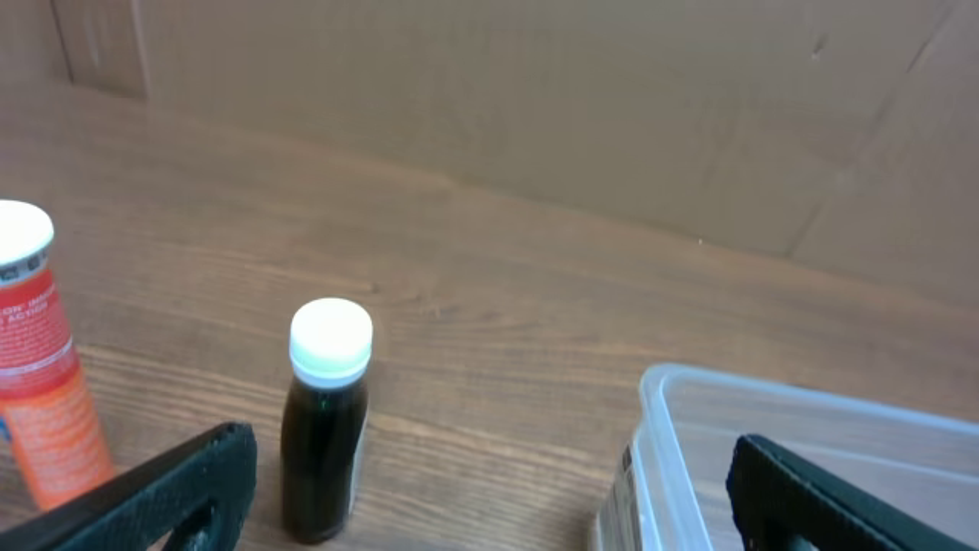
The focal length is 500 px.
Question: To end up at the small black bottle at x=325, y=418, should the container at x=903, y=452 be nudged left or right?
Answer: left

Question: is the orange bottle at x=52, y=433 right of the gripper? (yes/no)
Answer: no

